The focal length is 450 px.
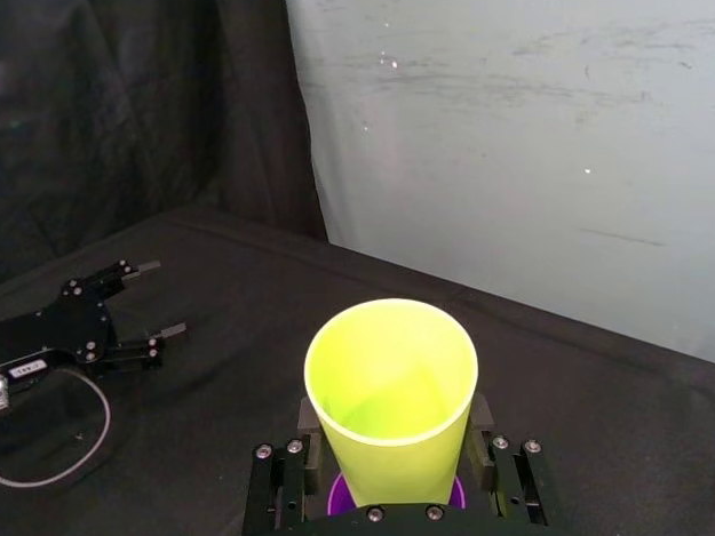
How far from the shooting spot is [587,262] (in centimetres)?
66.7

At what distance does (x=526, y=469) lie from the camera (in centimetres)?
14.7

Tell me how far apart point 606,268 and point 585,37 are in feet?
1.031

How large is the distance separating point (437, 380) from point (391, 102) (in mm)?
680

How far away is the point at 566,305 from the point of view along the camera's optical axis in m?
0.729

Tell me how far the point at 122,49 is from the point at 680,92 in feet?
2.446

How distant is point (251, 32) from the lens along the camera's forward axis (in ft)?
2.458

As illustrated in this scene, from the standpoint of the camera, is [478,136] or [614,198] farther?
[478,136]

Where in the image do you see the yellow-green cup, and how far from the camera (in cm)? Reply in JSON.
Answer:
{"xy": [390, 392], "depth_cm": 18.8}

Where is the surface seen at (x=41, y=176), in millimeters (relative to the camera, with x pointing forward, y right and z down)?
(672, -469, -136)

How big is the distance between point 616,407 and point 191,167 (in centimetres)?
75.1

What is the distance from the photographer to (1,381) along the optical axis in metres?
0.319

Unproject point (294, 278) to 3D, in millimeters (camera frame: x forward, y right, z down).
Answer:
(569, -79, 13)

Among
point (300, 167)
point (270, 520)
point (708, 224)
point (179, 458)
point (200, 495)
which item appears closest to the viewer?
point (270, 520)

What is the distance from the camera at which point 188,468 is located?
352mm

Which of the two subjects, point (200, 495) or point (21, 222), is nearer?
point (200, 495)

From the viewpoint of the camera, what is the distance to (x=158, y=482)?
0.345 metres

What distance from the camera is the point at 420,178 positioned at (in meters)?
0.811
